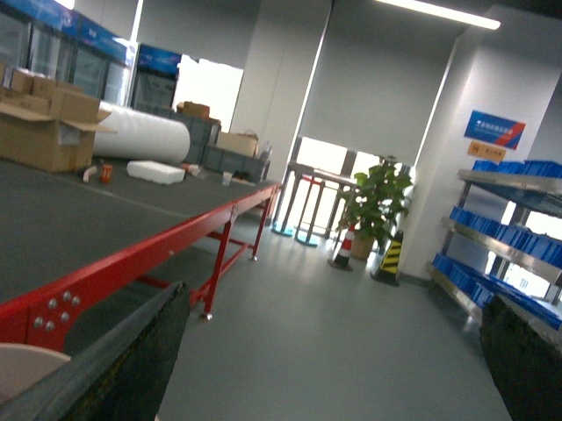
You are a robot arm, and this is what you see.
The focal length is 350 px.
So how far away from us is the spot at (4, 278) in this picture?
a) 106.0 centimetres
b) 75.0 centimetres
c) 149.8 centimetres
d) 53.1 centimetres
b
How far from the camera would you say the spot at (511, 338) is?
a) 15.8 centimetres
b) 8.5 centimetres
b
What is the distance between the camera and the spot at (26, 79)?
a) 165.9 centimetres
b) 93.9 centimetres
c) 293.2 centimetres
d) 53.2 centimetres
a
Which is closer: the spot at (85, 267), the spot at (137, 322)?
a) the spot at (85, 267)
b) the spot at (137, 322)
b
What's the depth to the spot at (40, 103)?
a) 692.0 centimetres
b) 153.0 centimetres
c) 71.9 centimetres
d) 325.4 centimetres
b
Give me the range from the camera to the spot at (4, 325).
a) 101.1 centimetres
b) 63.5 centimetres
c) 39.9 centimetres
b
